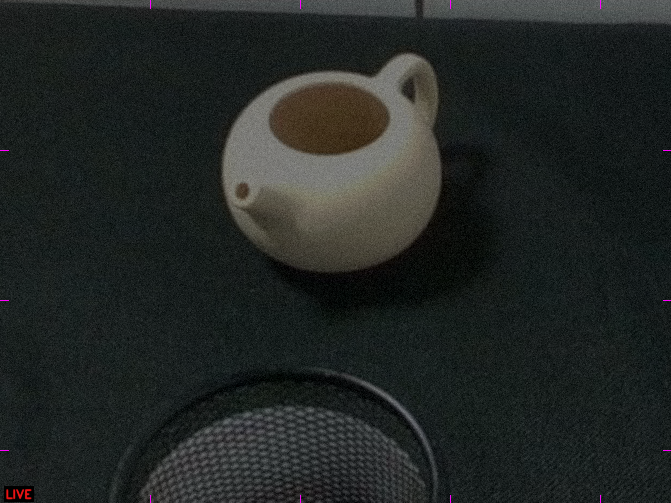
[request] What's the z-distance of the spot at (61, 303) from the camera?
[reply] Approximately 51.2 cm.
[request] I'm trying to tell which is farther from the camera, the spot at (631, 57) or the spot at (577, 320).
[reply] The spot at (631, 57).
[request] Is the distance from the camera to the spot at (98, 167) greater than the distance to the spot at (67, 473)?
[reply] Yes.
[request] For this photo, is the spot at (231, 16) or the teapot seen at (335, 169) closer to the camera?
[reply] The teapot seen at (335, 169).
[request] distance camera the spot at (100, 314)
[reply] Approximately 50.5 cm.
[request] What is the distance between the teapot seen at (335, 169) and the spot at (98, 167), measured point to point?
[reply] Approximately 17.0 cm.
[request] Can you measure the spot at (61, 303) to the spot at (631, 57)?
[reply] Approximately 34.5 cm.
